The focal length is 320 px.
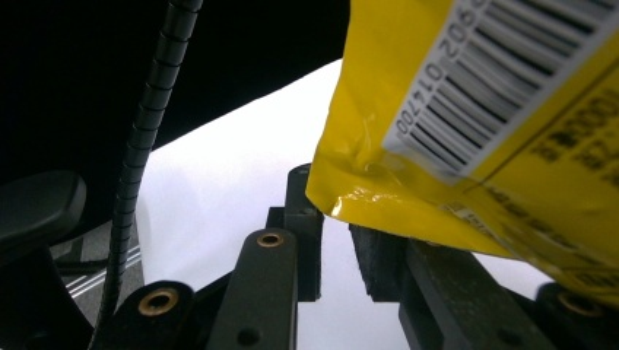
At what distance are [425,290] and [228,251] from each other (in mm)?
212

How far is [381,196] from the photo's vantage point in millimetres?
67

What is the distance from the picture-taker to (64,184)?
0.266m

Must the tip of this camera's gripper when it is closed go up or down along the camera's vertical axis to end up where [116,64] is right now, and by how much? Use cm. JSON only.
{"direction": "up", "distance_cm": 21.8}

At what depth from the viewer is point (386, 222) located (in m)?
0.066

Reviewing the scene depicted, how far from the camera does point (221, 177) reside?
0.322m

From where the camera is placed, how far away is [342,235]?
23.7 cm

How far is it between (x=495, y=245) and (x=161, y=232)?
287mm

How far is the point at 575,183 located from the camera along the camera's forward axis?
0.042 metres

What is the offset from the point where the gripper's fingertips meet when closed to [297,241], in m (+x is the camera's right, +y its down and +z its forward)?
(-0.012, 0.009, -0.039)

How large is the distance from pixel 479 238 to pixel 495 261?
162 millimetres

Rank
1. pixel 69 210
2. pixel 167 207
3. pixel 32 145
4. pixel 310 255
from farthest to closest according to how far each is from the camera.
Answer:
1. pixel 32 145
2. pixel 167 207
3. pixel 69 210
4. pixel 310 255

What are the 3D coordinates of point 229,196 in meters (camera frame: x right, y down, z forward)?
(-0.074, 0.020, 0.299)

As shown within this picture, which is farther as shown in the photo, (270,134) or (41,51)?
(41,51)

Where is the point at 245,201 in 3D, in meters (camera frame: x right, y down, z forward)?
(-0.057, 0.025, 0.288)

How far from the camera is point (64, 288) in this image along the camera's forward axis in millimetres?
305

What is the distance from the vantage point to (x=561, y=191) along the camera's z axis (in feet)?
0.150

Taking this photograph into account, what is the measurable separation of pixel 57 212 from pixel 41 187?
0.144 ft

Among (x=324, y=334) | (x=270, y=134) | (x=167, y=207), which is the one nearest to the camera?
(x=324, y=334)

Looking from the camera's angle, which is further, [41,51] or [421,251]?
[41,51]

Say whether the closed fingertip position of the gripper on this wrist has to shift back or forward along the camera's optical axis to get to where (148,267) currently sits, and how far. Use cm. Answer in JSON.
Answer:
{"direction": "forward", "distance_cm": 15.1}

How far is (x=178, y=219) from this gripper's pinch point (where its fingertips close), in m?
0.227

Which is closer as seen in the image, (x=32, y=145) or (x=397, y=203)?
(x=397, y=203)

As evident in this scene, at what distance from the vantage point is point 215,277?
0.784 ft

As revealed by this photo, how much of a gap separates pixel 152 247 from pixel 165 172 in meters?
0.101

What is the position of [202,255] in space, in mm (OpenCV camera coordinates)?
(-87, 66, 257)

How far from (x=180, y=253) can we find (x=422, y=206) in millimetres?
248
